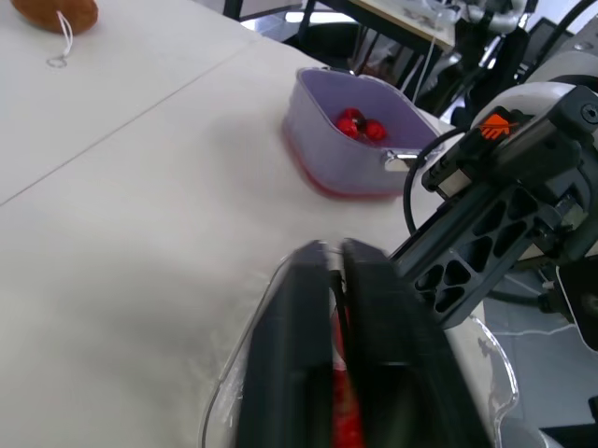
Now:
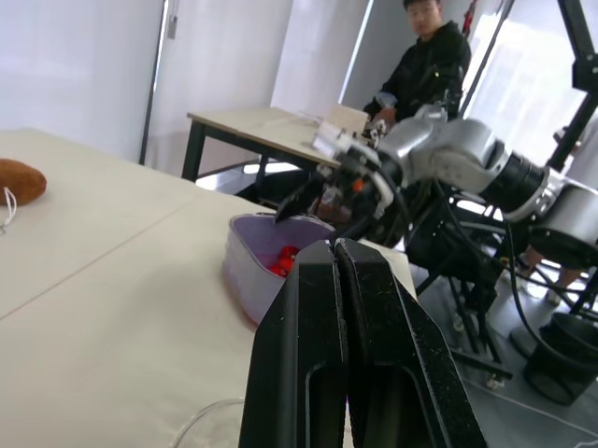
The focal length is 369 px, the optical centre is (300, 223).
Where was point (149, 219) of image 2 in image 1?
[205, 64]
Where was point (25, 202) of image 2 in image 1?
[79, 31]
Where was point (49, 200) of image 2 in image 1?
[102, 31]
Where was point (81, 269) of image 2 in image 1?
[146, 110]
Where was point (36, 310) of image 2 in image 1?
[113, 147]
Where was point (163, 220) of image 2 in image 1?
[220, 66]
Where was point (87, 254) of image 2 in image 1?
[149, 95]
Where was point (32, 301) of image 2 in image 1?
[107, 138]
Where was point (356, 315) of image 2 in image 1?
on the gripper
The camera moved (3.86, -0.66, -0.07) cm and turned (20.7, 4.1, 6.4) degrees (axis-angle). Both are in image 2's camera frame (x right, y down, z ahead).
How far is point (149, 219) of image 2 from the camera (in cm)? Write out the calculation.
Same point in image 1: (205, 64)
Lens distortion: small
Corrected for the turn = (205, 64) rotated by (-20.7, -4.1, -6.4) degrees = (176, 216)
Disparity in x = 176 − 149 = 27 px
Pixels from centre = 176 − 300 = -124 px
Depth = (focal length × move right − pixels from centre × move ahead) / disparity = (369 × 3.86 − (-124) × (-0.07)) / 27 = (1424.34 − 8.68) / 27 = 1415.66 / 27 = 52.4 cm
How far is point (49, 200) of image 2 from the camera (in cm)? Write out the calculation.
Same point in image 1: (102, 31)
Lens distortion: small
Corrected for the turn = (102, 31) rotated by (-20.7, -4.1, -6.4) degrees = (77, 197)
Disparity in x = 77 − 49 = 28 px
Pixels from centre = 77 − 300 = -223 px
Depth = (focal length × move right − pixels from centre × move ahead) / disparity = (369 × 3.86 − (-223) × (-0.07)) / 28 = (1424.34 − 15.61) / 28 = 1408.73 / 28 = 50.3 cm
